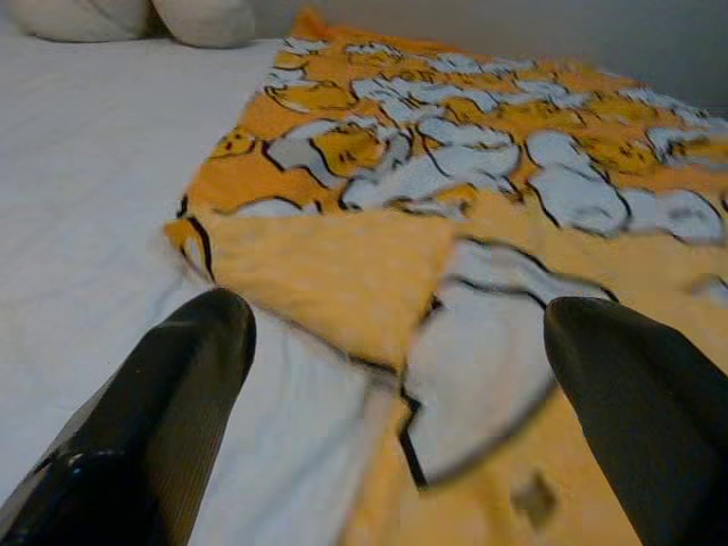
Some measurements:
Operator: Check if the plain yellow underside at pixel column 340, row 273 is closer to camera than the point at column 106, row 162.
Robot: Yes.
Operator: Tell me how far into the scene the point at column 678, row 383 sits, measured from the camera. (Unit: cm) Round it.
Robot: Approx. 7 centimetres.
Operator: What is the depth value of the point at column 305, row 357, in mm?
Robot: Approx. 281 millimetres.
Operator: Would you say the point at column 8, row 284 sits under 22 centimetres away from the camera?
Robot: No.
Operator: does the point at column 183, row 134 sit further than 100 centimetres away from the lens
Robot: No.
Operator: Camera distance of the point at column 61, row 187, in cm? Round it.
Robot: Approx. 44 centimetres.
